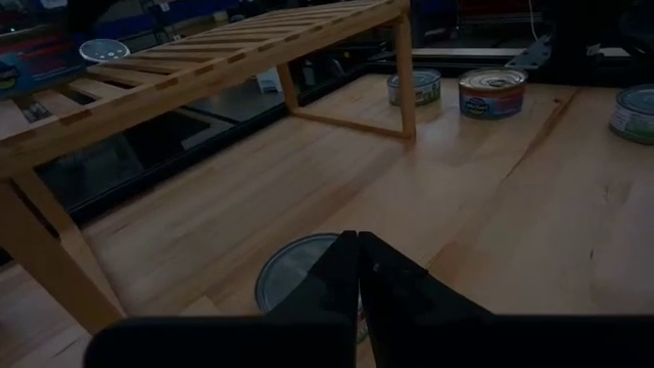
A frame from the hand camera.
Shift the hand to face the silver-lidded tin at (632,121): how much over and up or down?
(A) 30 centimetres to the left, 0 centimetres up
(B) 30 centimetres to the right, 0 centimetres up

(B) 30 centimetres to the right, 0 centimetres up

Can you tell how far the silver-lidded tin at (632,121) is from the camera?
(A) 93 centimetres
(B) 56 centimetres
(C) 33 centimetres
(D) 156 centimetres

(C) 33 centimetres

